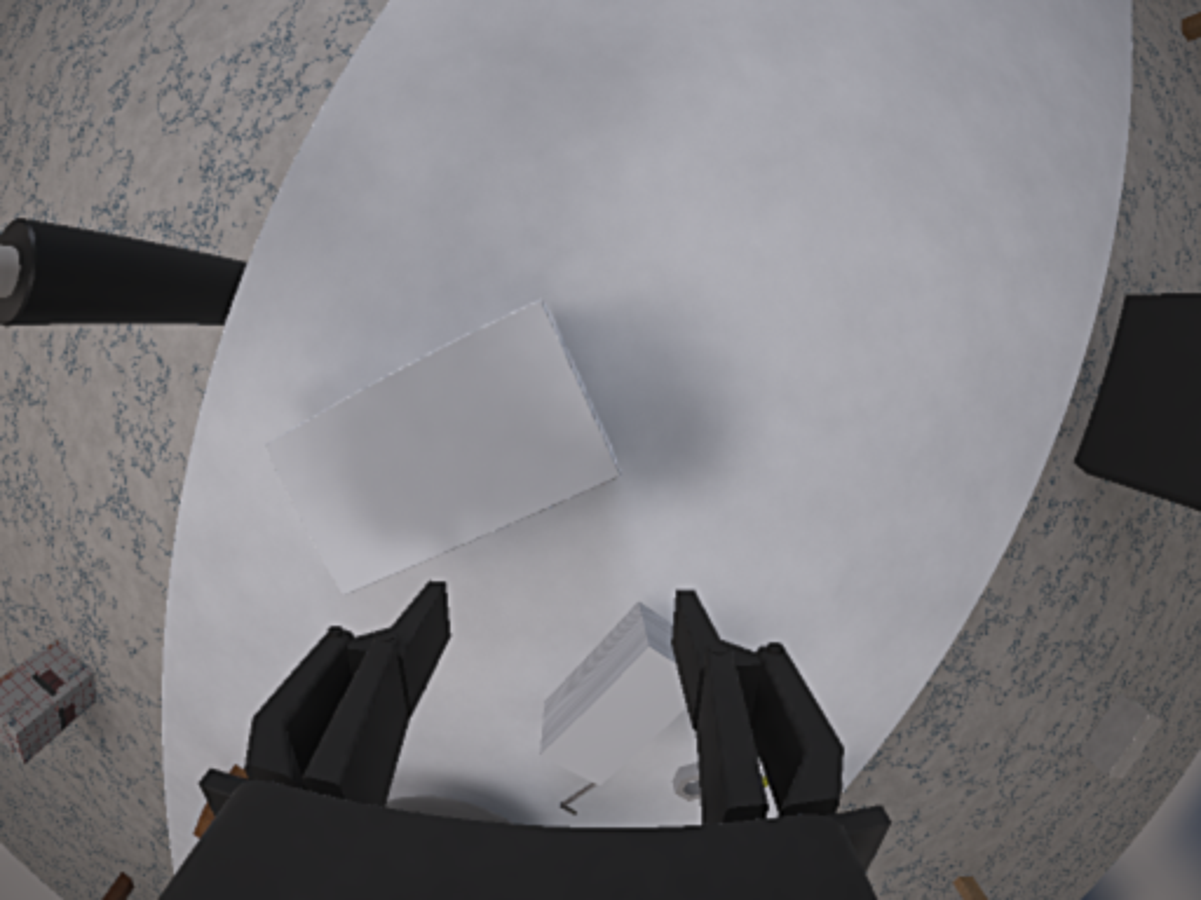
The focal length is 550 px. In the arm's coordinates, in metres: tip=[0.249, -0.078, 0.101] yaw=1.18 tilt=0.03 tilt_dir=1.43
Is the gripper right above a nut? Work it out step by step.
Nut: at (683, 776)
Spot straight below the gripper: (567, 504)
Gap right in the picture: about 0.081 m
Gap up in the picture: about -0.198 m
Picture right, in the arm's axes = (cos(yaw), sin(yaw)) = (cos(1.18), sin(1.18)) = (0.381, 0.925)
Picture up, in the arm's axes = (-sin(yaw), cos(yaw)) = (-0.925, 0.381)
Move = gap right * picture right + gap up * picture up = 0.081 * (0.381, 0.925) + (-0.198) * (-0.925, 0.381) = (0.214, -0.001) m
New position = tip + move = (0.249, -0.078) + (0.214, -0.001) = (0.463, -0.079) m
Length of the move = sqrt(0.214^2 + (-0.001)^2) = 0.214 m
Lined up (within 0.02 m)? 0.214 >= 0.02, so no
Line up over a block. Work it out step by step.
Block: at (615, 699)
Spot straight below the gripper: (567, 504)
Gap right in the picture: about 0.027 m
Gap up in the picture: about -0.094 m
Picture right, in the arm's axes = (cos(yaw), sin(yaw)) = (cos(1.18), sin(1.18)) = (0.381, 0.925)
Picture up, in the arm's axes = (-sin(yaw), cos(yaw)) = (-0.925, 0.381)
Move = gap right * picture right + gap up * picture up = 0.027 * (0.381, 0.925) + (-0.094) * (-0.925, 0.381) = (0.097, -0.011) m
New position = tip + move = (0.249, -0.078) + (0.097, -0.011) = (0.346, -0.089) m
Length of the move = sqrt(0.097^2 + (-0.011)^2) = 0.098 m
Lined up already (within 0.02 m)? 0.098 >= 0.02, so no
